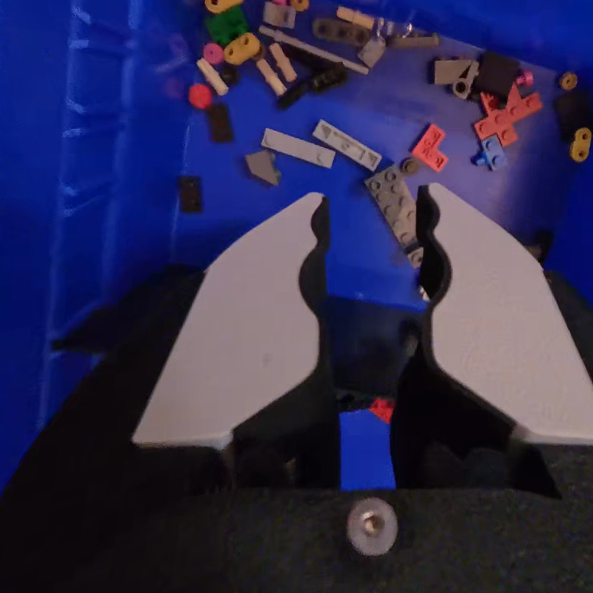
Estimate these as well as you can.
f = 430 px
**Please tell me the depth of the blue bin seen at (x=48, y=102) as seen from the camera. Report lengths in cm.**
Approximately 11.6 cm.

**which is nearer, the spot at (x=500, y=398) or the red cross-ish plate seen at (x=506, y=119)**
The spot at (x=500, y=398).

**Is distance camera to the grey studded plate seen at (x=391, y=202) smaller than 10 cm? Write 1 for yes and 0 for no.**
0

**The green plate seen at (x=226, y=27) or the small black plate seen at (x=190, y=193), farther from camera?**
The small black plate.

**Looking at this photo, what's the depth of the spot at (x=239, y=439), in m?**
Approximately 0.070 m.

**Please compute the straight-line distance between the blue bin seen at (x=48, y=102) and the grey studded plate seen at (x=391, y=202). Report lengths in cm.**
Approximately 13.2 cm.

